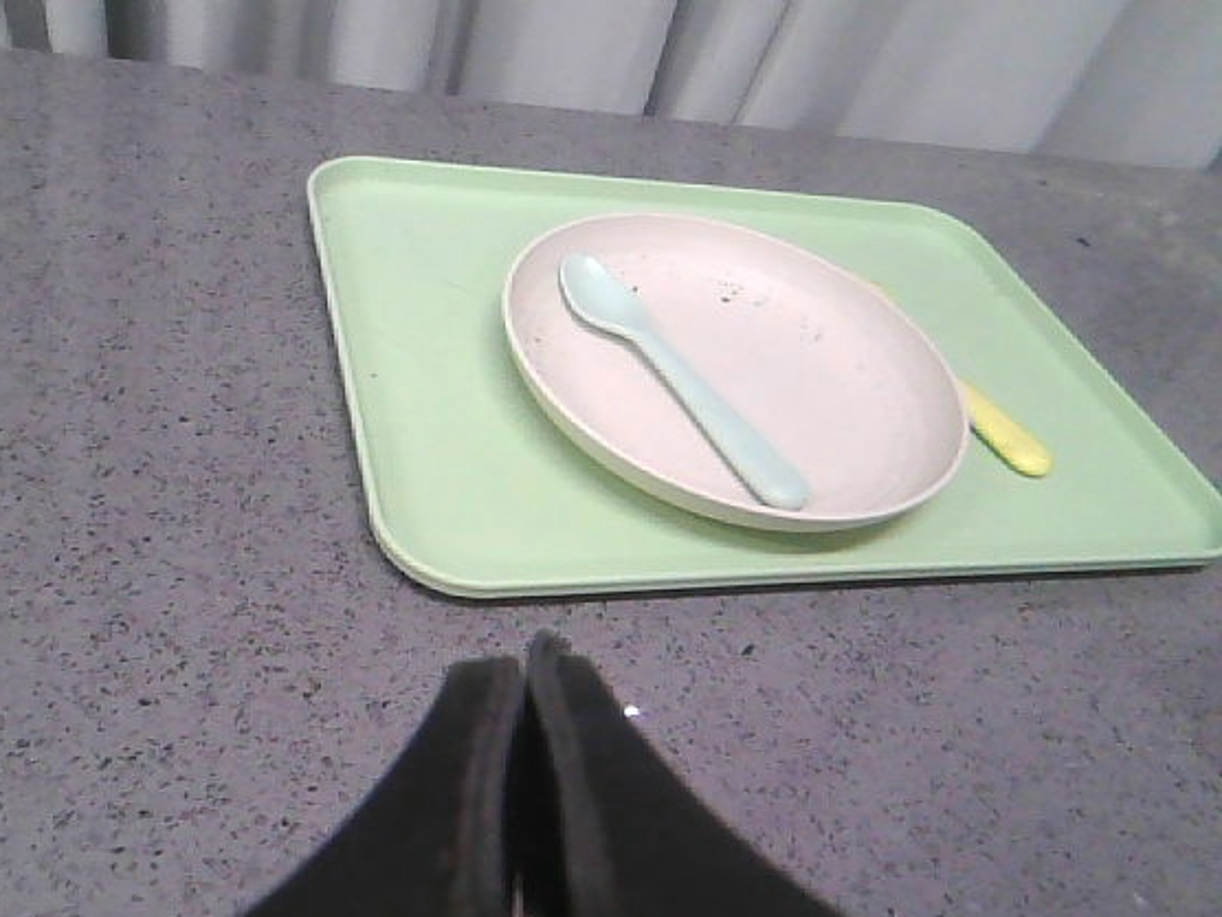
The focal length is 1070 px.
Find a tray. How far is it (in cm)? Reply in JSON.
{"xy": [486, 504], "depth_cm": 38.7}
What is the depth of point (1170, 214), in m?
0.73
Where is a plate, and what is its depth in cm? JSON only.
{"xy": [798, 341], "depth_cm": 50.0}
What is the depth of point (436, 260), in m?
0.49
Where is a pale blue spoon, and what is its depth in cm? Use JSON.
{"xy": [594, 291], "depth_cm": 47.8}
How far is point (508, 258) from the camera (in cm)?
50.7
